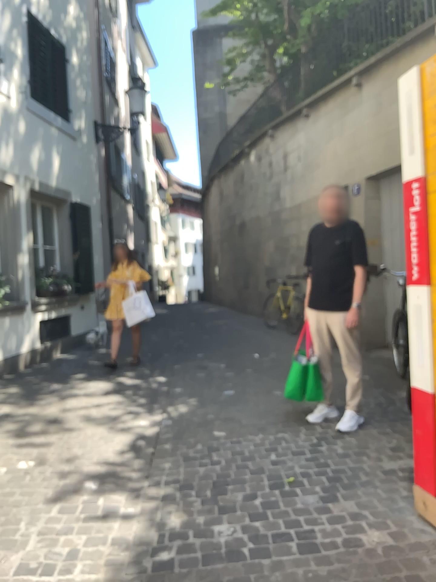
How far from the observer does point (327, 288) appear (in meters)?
3.75

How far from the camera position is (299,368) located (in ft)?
13.6

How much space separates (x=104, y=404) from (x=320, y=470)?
98.7 inches

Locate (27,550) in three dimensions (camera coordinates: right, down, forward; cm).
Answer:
(-90, 123, 232)

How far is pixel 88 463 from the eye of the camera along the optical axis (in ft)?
11.0

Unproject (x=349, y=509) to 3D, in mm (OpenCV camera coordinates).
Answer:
(677, 1137, 2547)

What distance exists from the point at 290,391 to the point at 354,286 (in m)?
1.02

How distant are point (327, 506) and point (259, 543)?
0.48 meters

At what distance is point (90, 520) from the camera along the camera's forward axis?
8.52 ft

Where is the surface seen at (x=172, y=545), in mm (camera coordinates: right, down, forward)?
(-220, 1215, 2336)

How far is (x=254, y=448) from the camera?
137 inches

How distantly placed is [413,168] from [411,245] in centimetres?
35

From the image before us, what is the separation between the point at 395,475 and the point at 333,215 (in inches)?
74.3

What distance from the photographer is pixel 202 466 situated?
3221 millimetres

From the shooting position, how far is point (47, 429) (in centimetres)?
408

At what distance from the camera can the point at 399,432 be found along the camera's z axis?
142 inches

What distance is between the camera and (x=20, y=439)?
386cm
